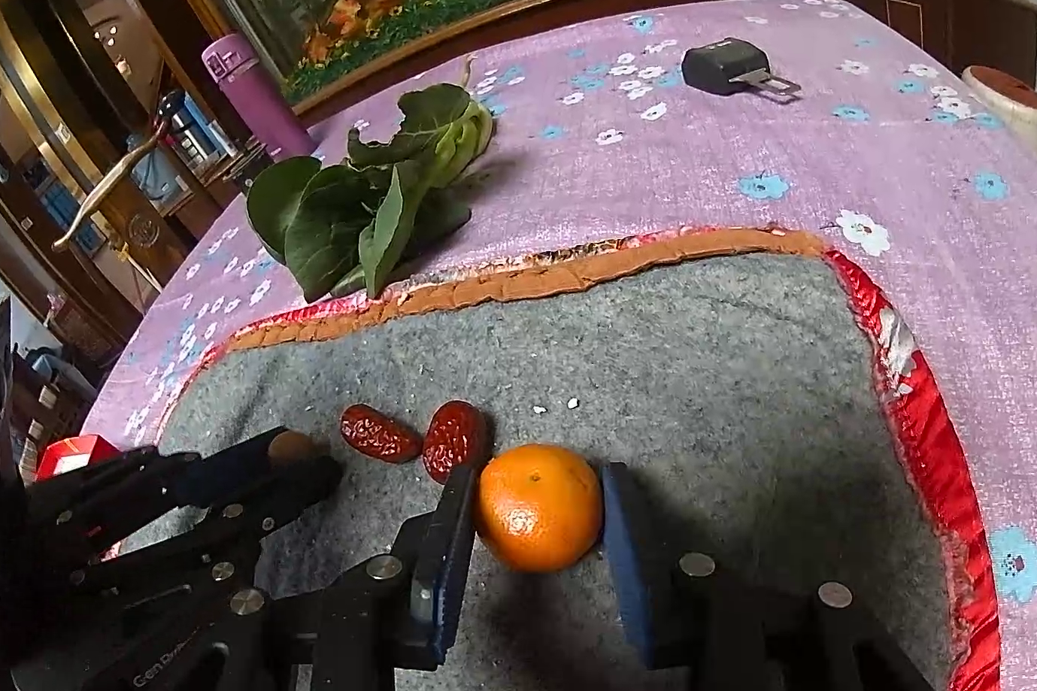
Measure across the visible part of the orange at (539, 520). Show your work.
Actual size ~ 3.3 cm
Edges: (539, 443), (539, 573)
Size in pixels = 573 - 443 = 130 px
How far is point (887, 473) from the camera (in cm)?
9.4
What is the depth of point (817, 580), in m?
0.088
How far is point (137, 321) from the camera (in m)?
2.744
